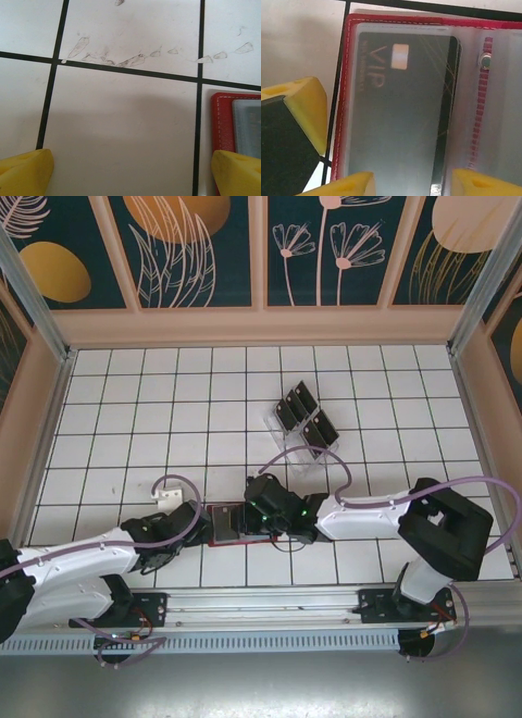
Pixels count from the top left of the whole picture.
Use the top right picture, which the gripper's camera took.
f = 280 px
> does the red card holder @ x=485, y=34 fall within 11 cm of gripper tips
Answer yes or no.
Yes.
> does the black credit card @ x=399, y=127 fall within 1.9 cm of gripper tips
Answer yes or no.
No.
